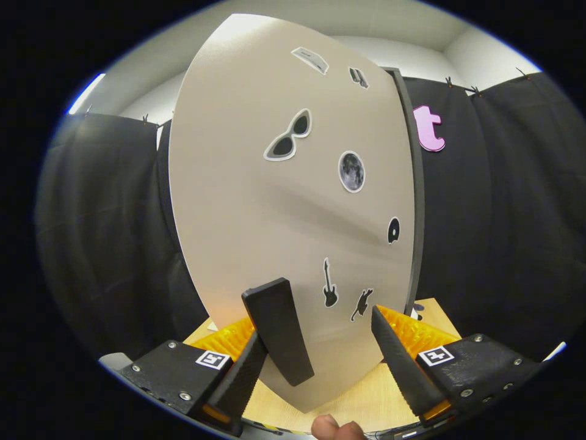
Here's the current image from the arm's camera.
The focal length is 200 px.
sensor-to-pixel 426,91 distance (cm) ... 58.9
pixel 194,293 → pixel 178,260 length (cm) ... 19.5
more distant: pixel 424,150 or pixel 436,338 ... pixel 424,150
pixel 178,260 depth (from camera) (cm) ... 82.4
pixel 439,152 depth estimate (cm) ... 62.8
